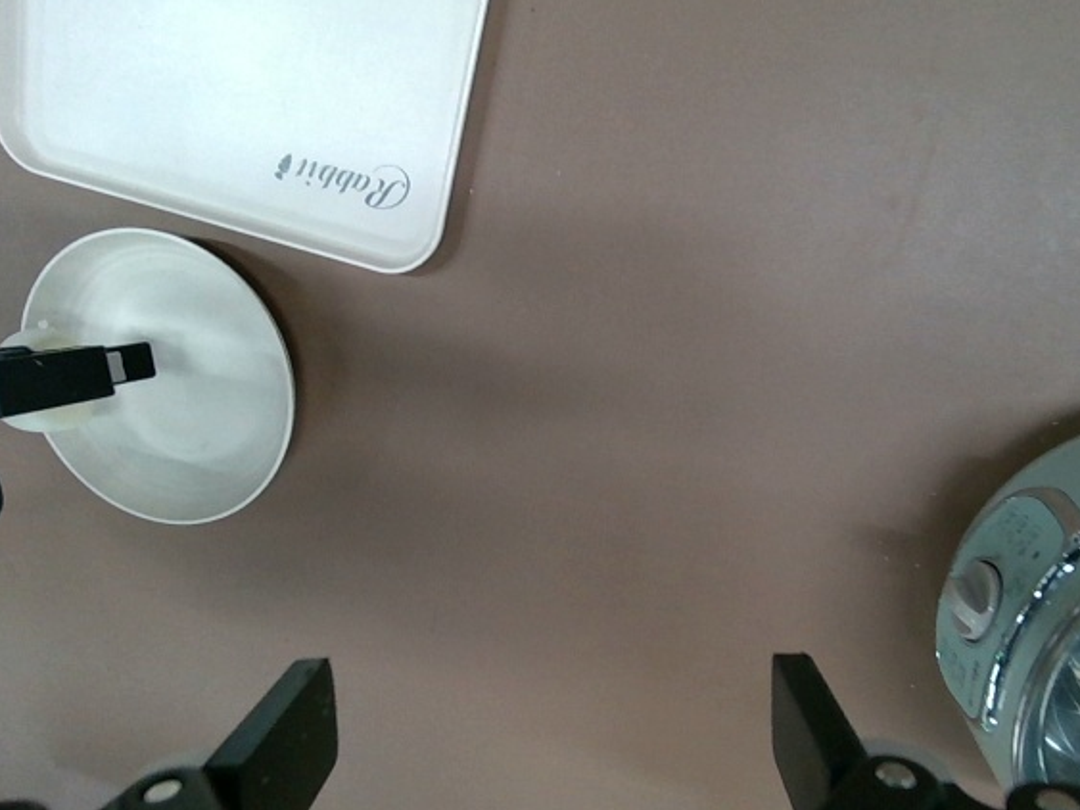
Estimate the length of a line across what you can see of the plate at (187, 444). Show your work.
Actual size ≈ 19.8 cm
Opposite edges: (132, 229), (194, 522)
Size in pixels = √((194 - 132)² + (522 - 229)²) = 299 px
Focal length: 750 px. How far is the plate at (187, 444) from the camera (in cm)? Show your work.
Depth = focal length × actual size / size in pixels = 750 × 19.8 / 299 = 49.7 cm
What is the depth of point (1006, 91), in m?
0.382
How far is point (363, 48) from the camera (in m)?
0.430
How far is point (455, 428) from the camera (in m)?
0.482
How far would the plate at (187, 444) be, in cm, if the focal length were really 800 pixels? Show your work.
Depth = focal length × actual size / size in pixels = 800 × 19.8 / 299 = 53.0 cm
